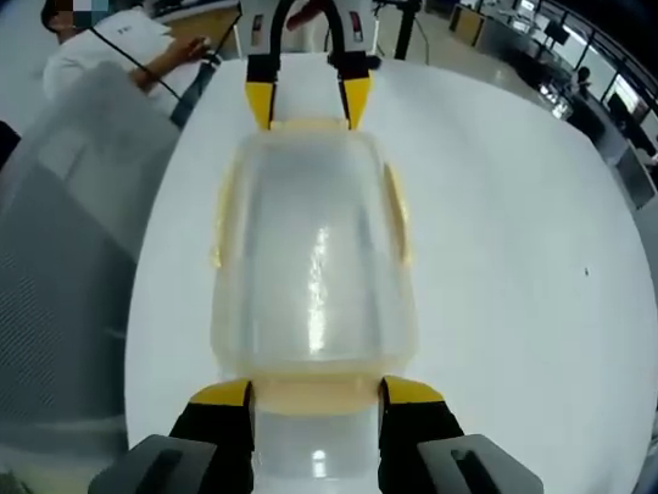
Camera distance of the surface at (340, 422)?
0.165 metres.
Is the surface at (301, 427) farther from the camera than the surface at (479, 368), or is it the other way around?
The surface at (479, 368).
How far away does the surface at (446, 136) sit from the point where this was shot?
0.322 metres.
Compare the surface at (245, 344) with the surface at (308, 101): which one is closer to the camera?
The surface at (245, 344).
